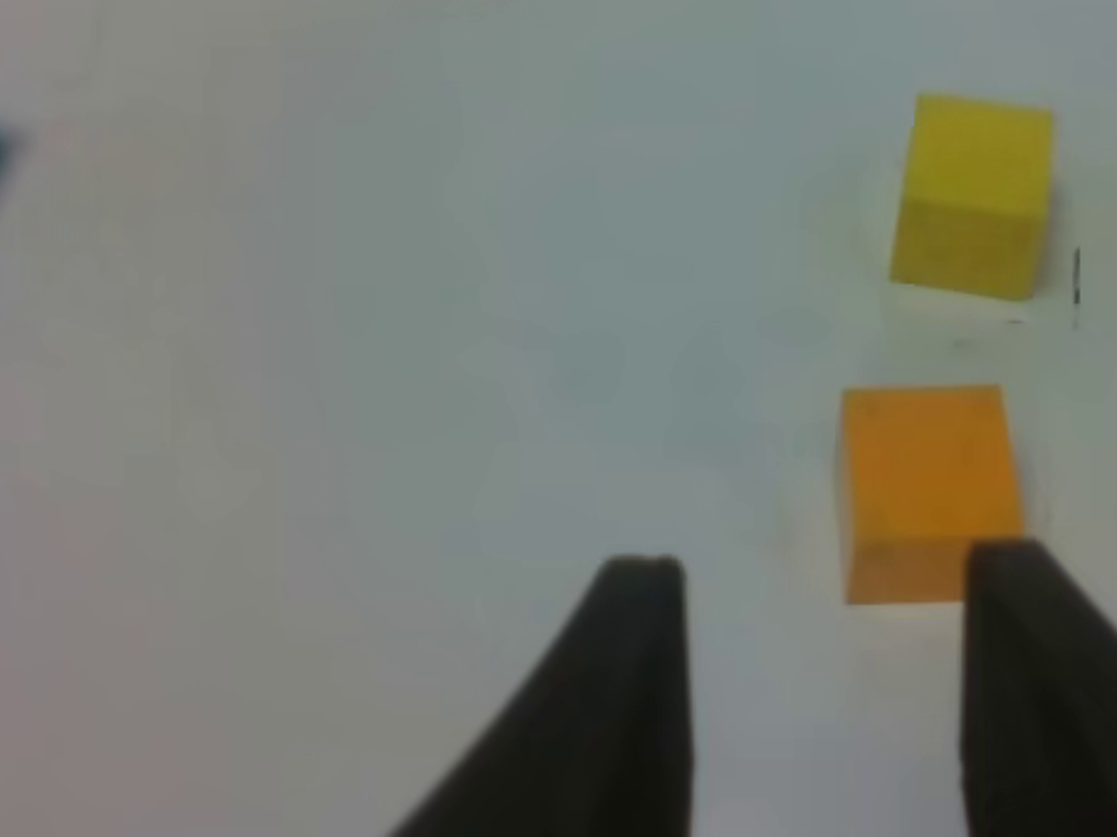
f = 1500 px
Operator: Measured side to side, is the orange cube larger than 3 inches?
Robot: nope
